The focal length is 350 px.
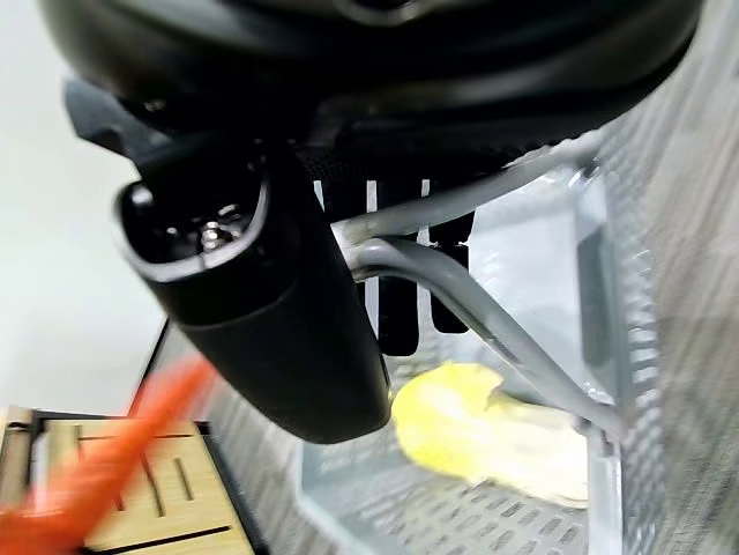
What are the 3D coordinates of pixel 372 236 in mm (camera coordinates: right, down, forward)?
(1, -15, 100)

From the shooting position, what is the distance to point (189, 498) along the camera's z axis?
99.3cm

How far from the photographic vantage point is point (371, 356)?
0.232 feet

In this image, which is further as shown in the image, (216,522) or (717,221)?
(216,522)

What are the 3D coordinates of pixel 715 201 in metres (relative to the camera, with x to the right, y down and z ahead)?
(0.524, -0.130, 0.520)

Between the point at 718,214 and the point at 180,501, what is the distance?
4.425ft

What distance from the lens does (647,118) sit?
615 millimetres

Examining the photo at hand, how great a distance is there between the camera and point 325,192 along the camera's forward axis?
0.346ft

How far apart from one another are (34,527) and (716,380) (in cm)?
70.8

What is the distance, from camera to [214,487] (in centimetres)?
107.0

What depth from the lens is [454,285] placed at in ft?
0.33

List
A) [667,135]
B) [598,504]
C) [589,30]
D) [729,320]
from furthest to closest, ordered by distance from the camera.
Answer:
[667,135] > [729,320] > [598,504] > [589,30]

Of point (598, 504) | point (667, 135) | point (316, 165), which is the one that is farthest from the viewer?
point (667, 135)

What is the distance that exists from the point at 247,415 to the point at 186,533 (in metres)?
0.44

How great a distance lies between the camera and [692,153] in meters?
0.56

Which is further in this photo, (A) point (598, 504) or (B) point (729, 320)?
(B) point (729, 320)

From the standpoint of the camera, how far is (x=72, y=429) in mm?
1044

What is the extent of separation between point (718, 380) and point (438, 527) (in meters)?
0.47

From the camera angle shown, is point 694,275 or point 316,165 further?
point 694,275

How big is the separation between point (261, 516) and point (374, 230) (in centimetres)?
125.9

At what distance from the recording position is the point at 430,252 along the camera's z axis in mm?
98

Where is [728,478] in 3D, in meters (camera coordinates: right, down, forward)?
(0.464, 0.246, 0.437)

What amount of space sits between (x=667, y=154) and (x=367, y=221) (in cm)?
72.3
